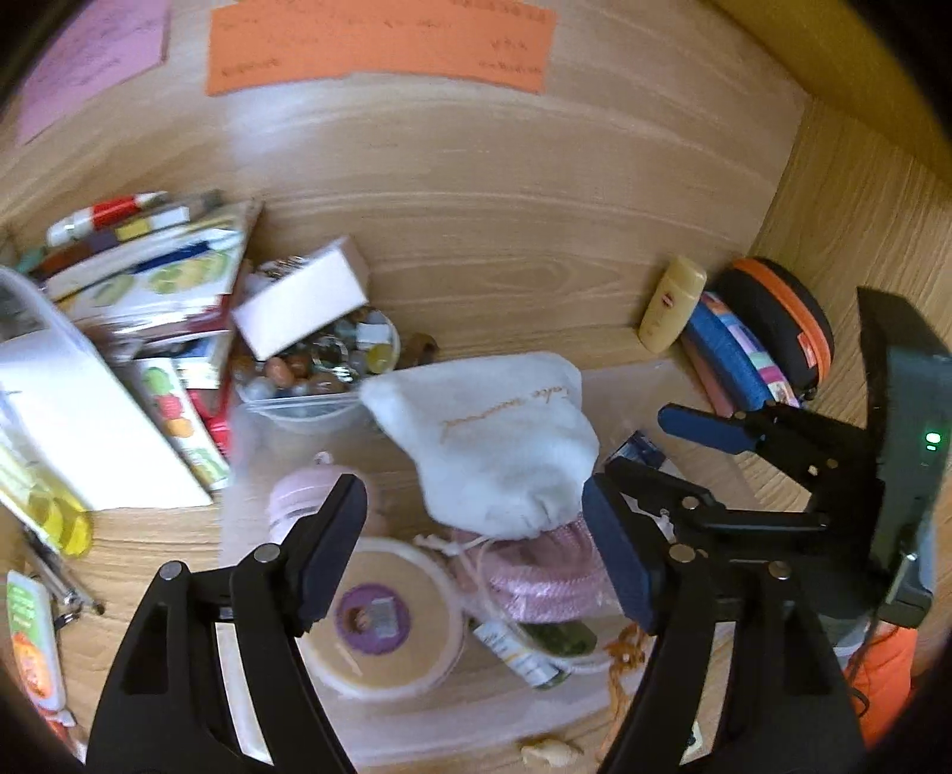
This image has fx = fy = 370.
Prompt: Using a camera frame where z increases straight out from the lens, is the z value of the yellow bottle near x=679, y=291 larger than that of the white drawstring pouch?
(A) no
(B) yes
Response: B

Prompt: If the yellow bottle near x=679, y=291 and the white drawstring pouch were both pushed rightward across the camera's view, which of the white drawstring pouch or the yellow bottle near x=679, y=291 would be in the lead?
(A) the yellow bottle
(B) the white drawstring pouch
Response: A

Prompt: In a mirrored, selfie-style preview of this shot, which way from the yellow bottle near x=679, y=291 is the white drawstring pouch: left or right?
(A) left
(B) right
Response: B

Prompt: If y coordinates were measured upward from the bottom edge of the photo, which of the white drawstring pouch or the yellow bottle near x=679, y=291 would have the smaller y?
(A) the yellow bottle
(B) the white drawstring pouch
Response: B

